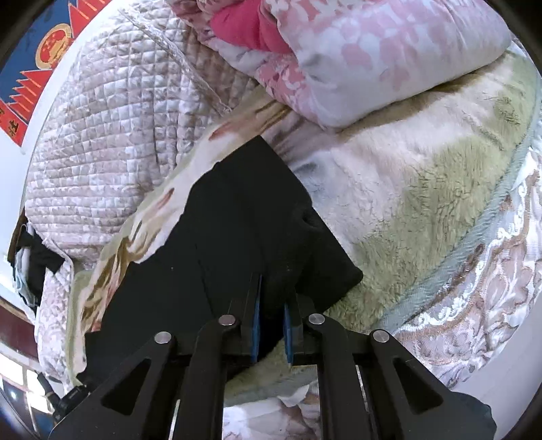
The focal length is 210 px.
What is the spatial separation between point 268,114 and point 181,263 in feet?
0.854

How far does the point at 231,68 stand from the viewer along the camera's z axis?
37.2 centimetres

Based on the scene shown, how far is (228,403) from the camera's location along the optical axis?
0.132 metres

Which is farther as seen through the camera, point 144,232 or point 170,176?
point 170,176

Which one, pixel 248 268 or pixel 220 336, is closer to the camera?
pixel 220 336

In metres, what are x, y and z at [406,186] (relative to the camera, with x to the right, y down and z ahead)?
(0.086, -0.025, 0.109)

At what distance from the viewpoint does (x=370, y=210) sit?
4.89 inches

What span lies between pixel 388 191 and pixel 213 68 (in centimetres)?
46.0

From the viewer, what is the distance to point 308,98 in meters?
0.195

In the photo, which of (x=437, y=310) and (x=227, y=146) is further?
(x=227, y=146)

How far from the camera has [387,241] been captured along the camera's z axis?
112 millimetres

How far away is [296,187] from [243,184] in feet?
0.177

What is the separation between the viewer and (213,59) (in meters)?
0.344

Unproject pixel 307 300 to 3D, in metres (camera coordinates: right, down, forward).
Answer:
(0.018, 0.035, 0.095)

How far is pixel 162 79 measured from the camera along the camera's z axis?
342mm

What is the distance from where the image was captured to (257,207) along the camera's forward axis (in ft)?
0.547

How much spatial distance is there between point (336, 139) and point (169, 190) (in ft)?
1.133
